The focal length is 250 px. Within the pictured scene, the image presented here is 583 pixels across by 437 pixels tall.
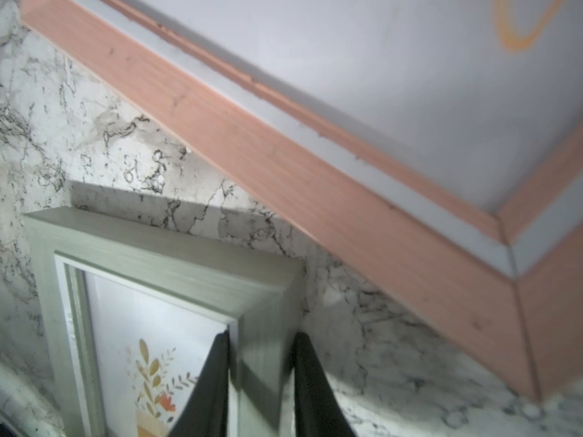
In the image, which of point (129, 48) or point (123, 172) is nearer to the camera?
point (129, 48)

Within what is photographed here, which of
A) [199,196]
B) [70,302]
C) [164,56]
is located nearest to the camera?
[164,56]

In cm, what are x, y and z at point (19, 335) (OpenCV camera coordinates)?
(-22.8, 9.2, 18.1)

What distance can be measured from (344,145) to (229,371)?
79mm

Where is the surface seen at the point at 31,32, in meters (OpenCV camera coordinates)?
(-0.123, -0.082, 0.100)

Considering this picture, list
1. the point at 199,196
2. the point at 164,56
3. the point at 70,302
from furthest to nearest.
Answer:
1. the point at 70,302
2. the point at 199,196
3. the point at 164,56

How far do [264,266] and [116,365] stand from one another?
115 mm

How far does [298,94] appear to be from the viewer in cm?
6.7

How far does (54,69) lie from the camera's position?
0.330ft

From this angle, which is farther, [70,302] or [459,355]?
[70,302]

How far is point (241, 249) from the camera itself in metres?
0.089

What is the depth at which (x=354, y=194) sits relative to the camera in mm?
61

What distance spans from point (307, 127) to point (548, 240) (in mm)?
54

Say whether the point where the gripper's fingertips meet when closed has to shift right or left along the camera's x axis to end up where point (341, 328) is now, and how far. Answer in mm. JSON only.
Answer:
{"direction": "right", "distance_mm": 26}

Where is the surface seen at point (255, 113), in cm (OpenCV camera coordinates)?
(-1.0, -2.7, 6.6)

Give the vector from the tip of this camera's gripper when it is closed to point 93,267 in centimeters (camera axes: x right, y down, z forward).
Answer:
(-7.6, -2.9, 0.2)

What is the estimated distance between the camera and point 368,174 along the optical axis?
2.47 inches

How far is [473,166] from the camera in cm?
6.1

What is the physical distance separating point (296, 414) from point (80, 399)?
13.6cm

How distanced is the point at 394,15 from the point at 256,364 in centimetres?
9.8

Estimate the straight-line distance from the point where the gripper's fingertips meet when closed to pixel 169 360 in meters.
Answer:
0.051

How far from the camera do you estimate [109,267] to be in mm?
96

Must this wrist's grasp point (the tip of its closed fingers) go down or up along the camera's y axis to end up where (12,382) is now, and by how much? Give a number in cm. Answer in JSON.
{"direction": "down", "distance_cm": 10.1}

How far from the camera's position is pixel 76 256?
10.0 cm

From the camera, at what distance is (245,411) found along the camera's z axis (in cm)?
8.9

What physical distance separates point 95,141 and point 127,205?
0.103 ft

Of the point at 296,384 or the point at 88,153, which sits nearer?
the point at 296,384
